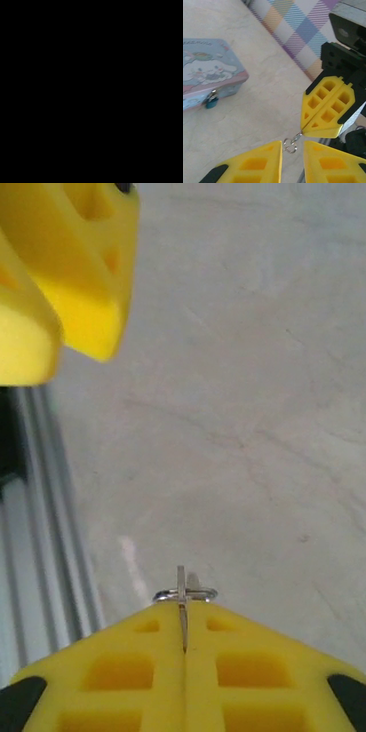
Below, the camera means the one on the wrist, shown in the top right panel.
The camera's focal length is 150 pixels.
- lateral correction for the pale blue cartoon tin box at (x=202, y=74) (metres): left: 0.18
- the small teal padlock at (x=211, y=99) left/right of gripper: left
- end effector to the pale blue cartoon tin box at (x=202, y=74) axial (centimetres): 21
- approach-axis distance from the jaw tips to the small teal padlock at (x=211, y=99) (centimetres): 21
